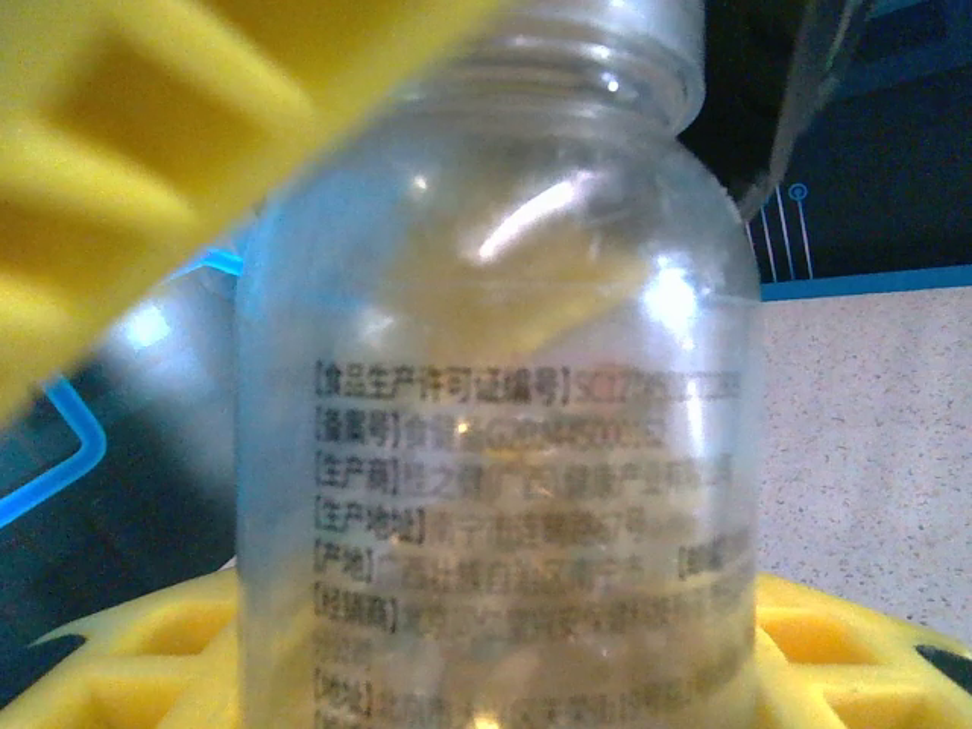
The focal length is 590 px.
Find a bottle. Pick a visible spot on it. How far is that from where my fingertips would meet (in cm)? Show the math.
Where the fingertips would meet: at (494, 581), depth ≈ 9.3 cm
Bottle: at (501, 380), depth ≈ 5.1 cm
Ahead = object depth - fingertip depth = 5.1 - 9.3 = -4.2 cm
Right of the fingertips ≈ 0.0 cm
Down from the fingertips ≈ -3.3 cm
Total distance = √(ahead² + right² + down²) = √((-4.2)² + 0.0² + (-3.3)²) = 5.3 cm
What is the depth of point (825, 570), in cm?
31.3
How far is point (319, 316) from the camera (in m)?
0.055
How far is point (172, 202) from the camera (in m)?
0.038
